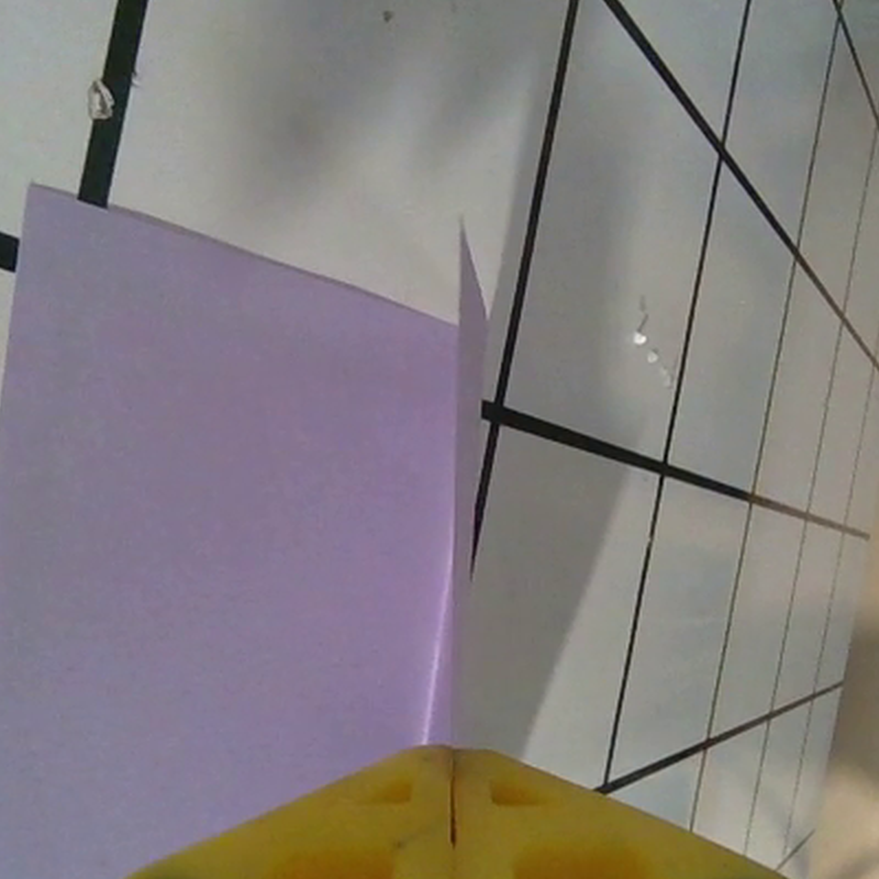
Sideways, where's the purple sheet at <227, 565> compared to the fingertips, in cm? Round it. left by 3
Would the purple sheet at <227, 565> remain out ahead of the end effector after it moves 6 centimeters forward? No.
